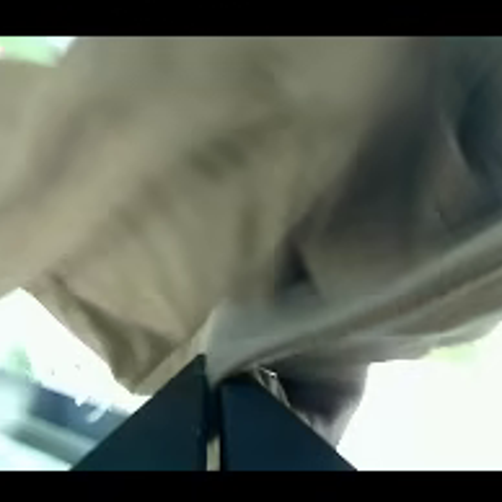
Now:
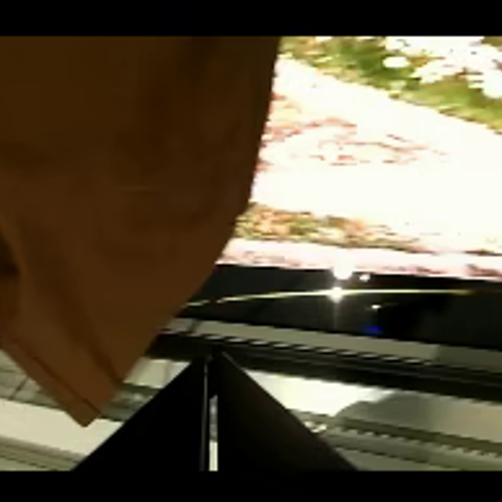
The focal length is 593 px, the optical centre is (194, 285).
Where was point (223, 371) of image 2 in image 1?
on the gripper
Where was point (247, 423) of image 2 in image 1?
on the gripper
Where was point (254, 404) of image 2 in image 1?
on the gripper
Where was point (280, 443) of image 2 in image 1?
on the gripper
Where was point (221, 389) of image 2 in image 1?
on the gripper
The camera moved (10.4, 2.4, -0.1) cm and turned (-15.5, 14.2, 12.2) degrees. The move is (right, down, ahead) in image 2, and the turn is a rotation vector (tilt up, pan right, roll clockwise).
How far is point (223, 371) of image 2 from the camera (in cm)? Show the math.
Match in image 1: it moves with the camera, so can't triangulate
Depth by eye ≈ 18.3 cm
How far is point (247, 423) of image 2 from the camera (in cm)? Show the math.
Match in image 1: it moves with the camera, so can't triangulate
Depth by eye ≈ 14.9 cm
